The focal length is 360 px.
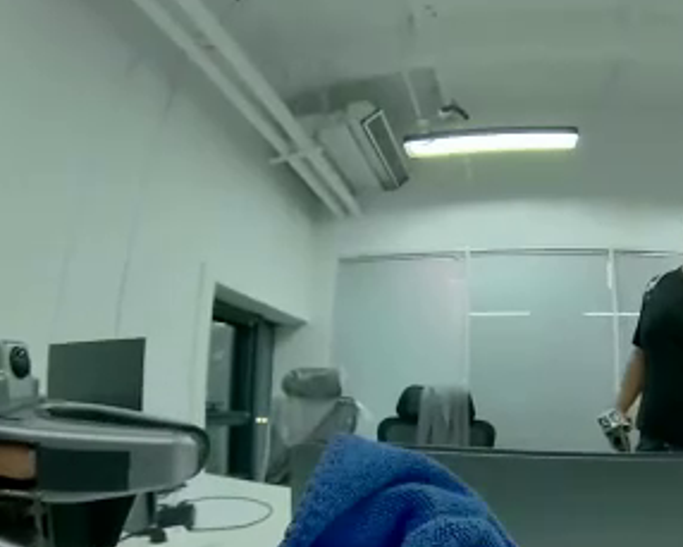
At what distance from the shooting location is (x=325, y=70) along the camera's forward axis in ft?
9.000

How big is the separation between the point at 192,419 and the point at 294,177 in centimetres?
210.4

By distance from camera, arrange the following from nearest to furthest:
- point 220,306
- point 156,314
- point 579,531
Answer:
point 579,531 < point 156,314 < point 220,306

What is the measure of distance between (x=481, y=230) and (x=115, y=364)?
263.3 centimetres

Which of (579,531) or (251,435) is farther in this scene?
(251,435)

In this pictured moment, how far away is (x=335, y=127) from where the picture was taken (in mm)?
2720

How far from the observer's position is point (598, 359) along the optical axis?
2.112 metres

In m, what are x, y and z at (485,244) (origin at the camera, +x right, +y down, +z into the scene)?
(1.127, -0.269, 2.781)

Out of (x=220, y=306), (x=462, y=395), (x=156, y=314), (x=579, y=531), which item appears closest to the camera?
(x=579, y=531)

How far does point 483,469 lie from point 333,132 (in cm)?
271.5

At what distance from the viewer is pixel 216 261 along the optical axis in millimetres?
2334

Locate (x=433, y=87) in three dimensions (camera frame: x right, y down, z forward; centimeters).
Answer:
(67.0, -153.8, 288.6)

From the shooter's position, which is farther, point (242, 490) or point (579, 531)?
point (242, 490)

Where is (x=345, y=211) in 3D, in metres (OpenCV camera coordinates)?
(0.026, -0.557, 3.370)

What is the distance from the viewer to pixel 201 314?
7.085ft

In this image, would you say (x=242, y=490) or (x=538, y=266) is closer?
(x=242, y=490)

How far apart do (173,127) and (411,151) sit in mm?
1456

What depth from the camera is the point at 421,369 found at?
2689mm

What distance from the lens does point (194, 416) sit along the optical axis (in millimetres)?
1960

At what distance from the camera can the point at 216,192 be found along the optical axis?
7.849 ft

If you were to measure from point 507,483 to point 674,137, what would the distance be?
3585 millimetres

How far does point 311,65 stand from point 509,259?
2.072 meters

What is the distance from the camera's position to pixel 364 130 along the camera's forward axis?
8.831 feet
